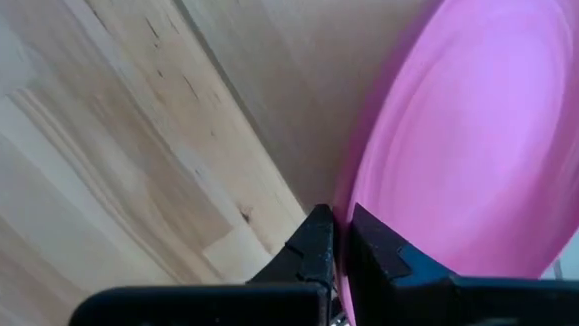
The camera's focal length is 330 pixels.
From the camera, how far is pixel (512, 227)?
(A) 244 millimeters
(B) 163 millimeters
B
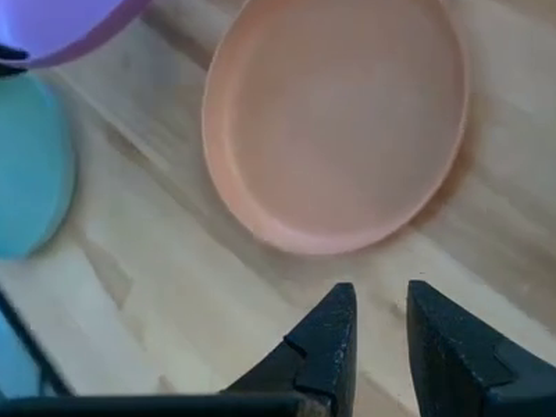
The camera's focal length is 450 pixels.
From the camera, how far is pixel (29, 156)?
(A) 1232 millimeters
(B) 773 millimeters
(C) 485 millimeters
C
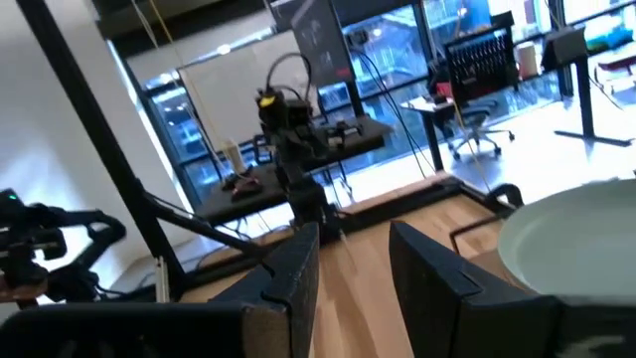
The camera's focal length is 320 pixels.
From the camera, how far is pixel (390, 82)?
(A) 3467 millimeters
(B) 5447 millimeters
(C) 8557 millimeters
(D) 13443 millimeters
A
